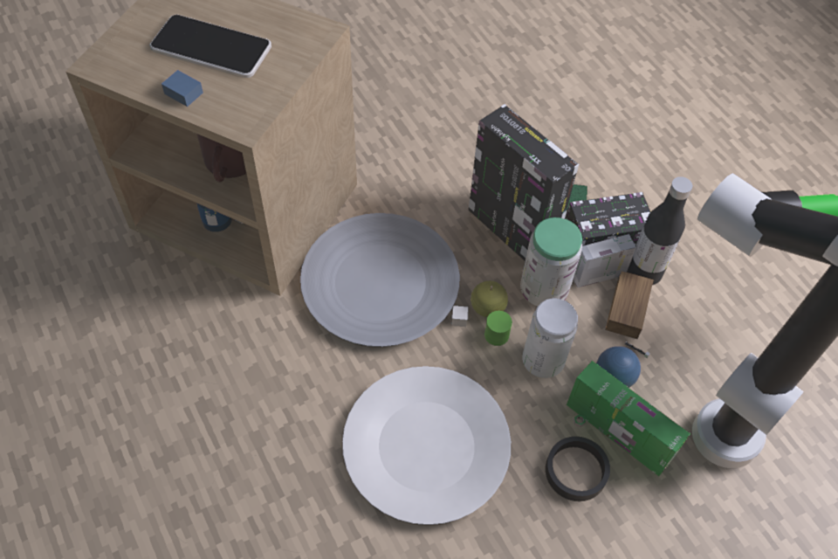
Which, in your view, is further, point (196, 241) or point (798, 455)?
point (196, 241)

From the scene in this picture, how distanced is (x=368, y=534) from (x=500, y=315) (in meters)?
0.392

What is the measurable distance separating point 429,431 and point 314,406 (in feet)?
0.587

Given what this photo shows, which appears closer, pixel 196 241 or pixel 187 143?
pixel 187 143

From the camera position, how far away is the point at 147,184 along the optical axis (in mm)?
1521

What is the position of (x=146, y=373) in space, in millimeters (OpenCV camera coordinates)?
(-423, 146, 1404)

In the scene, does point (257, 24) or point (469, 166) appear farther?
point (469, 166)

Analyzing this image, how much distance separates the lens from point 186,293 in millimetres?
1485

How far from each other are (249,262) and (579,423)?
593mm

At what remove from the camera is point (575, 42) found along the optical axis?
183.5 centimetres

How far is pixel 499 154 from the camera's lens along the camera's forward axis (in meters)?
1.410

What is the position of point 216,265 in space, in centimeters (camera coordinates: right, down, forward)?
(-33.9, -2.3, 151.3)

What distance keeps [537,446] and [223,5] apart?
31.54 inches

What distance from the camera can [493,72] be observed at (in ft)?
5.845

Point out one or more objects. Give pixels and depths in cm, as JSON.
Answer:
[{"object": "cylinder", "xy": [497, 327], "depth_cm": 141.5}]

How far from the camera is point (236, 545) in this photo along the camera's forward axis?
49.72 inches

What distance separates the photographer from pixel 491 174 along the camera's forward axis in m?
1.464

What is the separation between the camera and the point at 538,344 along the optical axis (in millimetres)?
1340
